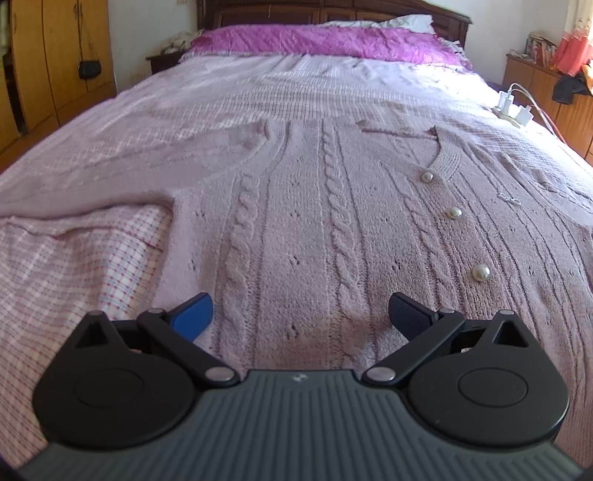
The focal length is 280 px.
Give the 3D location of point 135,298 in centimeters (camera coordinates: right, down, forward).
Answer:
(-10.3, 4.3, 14.7)

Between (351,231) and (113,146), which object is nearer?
(351,231)

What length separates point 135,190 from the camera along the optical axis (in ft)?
0.78

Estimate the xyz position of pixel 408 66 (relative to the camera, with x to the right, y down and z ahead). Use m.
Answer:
(0.588, -0.879, 1.218)

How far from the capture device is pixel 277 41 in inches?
47.97

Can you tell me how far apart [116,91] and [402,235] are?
9.290ft

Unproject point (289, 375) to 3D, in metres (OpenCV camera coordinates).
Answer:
(-0.003, 0.037, 0.063)

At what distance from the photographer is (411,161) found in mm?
317

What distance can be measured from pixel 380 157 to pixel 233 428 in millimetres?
317

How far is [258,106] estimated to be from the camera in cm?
44.7

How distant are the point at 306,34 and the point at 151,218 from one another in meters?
1.47

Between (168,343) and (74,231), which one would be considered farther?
(74,231)

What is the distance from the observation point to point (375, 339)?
0.15m

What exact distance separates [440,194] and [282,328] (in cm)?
20.7

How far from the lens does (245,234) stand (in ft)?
0.67

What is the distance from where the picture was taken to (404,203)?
247 millimetres

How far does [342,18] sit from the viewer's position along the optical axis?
5.067 ft

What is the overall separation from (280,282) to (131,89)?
1053 millimetres

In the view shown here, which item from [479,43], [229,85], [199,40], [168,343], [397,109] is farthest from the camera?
[479,43]

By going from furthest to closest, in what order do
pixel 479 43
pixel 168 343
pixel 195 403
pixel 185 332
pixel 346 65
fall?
pixel 479 43, pixel 346 65, pixel 185 332, pixel 168 343, pixel 195 403

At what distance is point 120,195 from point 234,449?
0.831 ft

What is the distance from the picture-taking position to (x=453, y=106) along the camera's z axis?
577 millimetres

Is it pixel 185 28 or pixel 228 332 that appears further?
pixel 185 28
